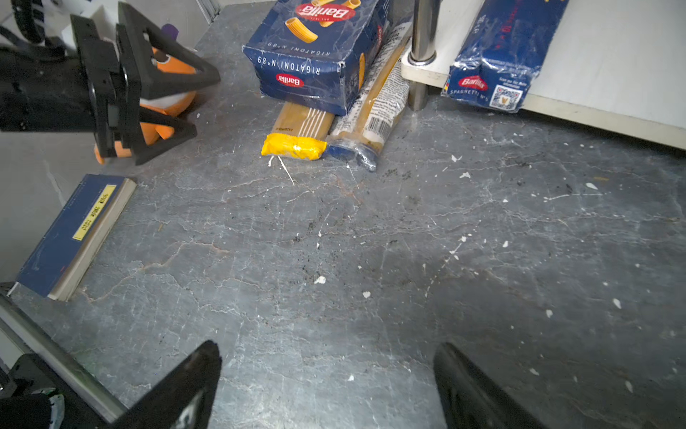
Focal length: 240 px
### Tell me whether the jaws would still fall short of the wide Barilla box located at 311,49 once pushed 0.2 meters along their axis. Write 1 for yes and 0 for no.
1

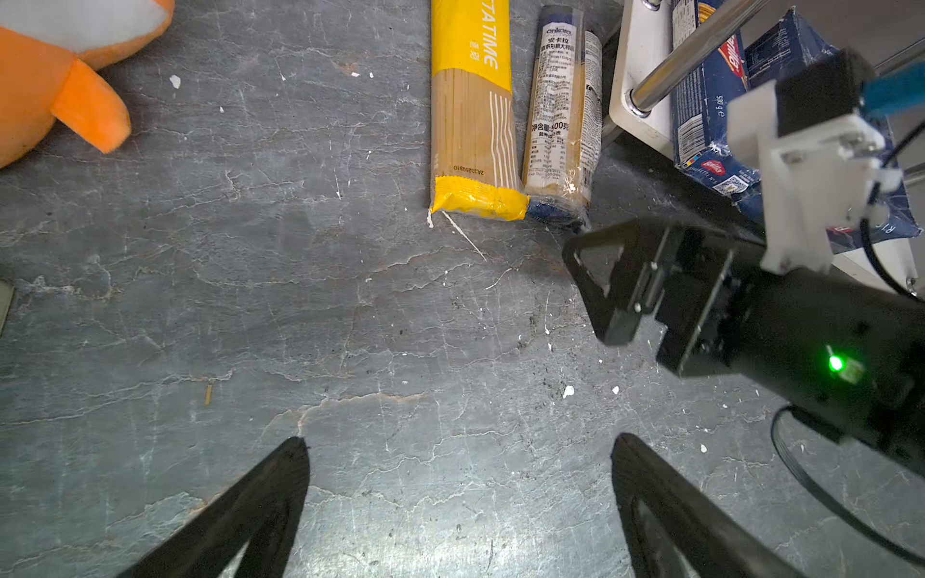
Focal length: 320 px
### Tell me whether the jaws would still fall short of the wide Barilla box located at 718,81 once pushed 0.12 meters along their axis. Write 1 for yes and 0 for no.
1

